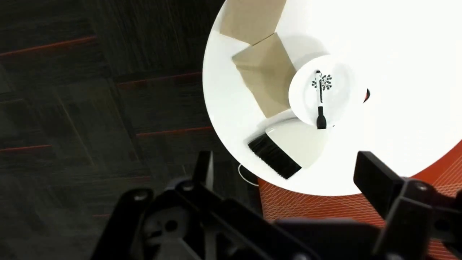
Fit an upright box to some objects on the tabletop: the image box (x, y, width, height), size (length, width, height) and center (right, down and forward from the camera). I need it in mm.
- white bowl: [289, 55, 77, 72]; [135, 128, 66]; [186, -81, 539] mm

